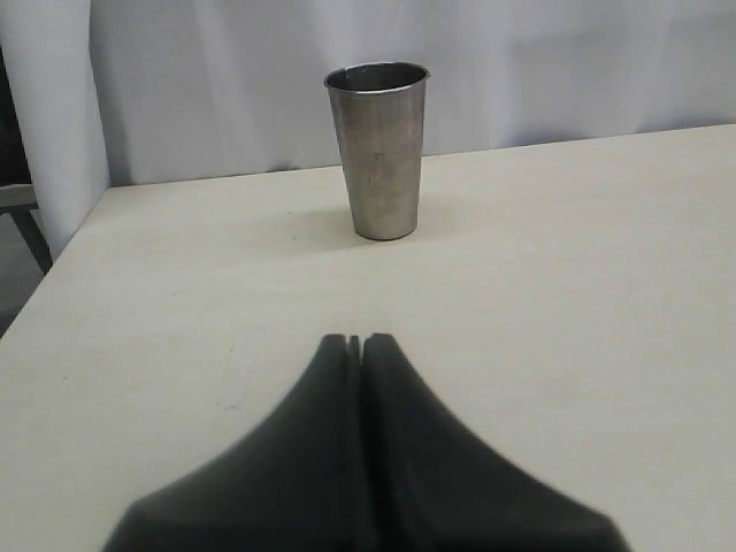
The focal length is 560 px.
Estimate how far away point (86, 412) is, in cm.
36.7
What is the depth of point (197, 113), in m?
0.63
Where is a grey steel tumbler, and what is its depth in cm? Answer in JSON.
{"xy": [376, 98], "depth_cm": 44.0}
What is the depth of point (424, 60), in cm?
62.3
